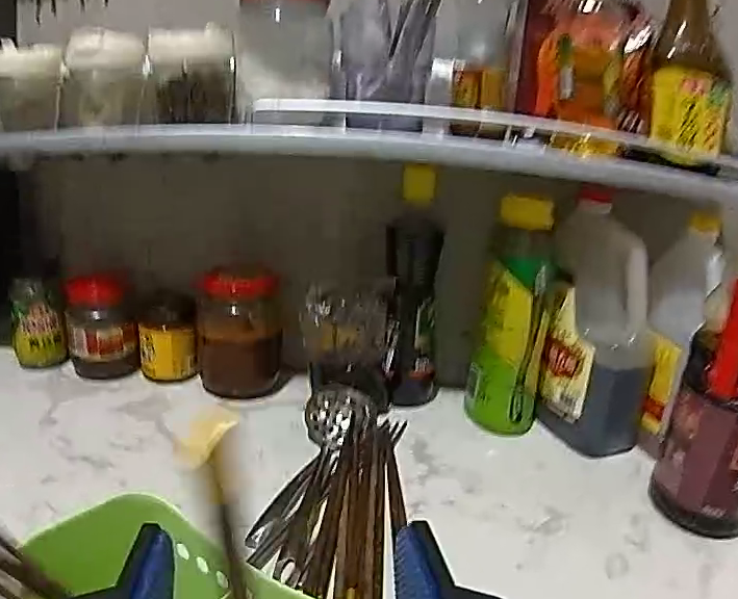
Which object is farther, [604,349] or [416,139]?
[604,349]

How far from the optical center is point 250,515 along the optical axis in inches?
19.25

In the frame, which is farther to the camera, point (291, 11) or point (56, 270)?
point (56, 270)

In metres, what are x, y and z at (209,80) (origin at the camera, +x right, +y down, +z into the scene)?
(-0.144, -0.210, 0.569)

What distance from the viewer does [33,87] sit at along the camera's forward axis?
1.849 ft

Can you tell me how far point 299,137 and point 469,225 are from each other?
8.53 inches

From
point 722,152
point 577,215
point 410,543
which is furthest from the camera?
point 577,215

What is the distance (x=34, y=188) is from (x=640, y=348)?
0.70 meters

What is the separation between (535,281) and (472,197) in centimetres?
11.4

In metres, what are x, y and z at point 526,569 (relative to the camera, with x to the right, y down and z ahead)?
(0.125, 0.201, 0.449)

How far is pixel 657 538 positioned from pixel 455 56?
46.9cm

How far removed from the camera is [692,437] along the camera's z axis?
0.49m

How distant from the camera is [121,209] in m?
0.70

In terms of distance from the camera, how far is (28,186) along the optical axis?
2.258 ft

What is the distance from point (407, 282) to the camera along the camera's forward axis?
0.66 m

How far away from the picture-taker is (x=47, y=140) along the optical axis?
54.0 centimetres

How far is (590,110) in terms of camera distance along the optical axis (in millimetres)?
543

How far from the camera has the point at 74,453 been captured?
1.776 feet

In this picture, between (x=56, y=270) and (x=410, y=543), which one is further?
(x=56, y=270)

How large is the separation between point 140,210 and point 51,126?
0.15m

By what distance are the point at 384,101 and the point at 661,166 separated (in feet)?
0.85

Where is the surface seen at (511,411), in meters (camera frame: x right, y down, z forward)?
(0.149, 0.112, 0.647)

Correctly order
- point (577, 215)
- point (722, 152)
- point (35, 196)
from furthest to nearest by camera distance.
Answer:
1. point (35, 196)
2. point (577, 215)
3. point (722, 152)
